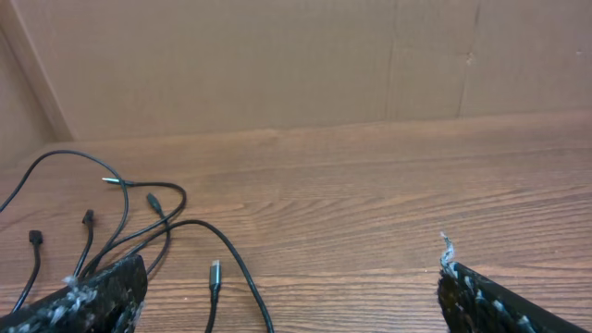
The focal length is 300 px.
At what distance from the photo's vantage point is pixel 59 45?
0.553 metres

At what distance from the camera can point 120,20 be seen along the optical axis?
0.530 meters

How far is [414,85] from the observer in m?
0.580

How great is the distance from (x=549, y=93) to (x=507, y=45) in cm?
14.3

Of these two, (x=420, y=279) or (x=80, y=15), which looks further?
(x=80, y=15)

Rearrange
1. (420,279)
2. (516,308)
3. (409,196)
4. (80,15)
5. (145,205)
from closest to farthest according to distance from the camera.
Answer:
(516,308), (420,279), (409,196), (145,205), (80,15)

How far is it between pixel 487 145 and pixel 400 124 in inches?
6.25

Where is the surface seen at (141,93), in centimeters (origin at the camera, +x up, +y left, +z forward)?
(14.7, 30.9, 59.3)

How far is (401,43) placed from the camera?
1.784ft

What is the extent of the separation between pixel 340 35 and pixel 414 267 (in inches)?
16.39

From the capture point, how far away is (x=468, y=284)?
80mm

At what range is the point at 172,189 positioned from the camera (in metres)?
0.452

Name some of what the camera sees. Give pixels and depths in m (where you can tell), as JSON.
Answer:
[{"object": "cables", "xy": [141, 232]}, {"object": "brown cardboard wall", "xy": [277, 64], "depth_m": 0.563}]

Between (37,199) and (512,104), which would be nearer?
(37,199)

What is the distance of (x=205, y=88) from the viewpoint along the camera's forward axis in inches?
23.07

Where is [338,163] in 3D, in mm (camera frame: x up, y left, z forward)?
(7, -66, 484)

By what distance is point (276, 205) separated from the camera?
399 millimetres

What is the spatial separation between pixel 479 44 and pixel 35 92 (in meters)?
0.863
